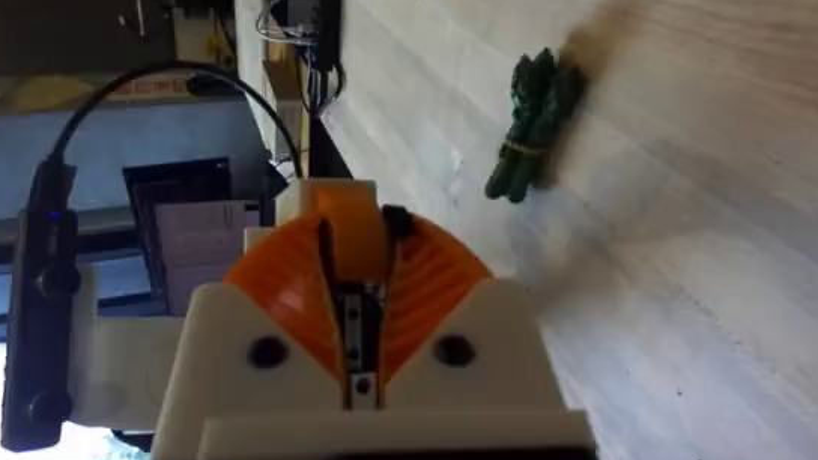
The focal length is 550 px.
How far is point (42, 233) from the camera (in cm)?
29.0
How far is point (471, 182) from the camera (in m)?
0.431
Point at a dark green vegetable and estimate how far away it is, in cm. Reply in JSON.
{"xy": [533, 125], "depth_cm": 31.8}
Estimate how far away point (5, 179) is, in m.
2.801
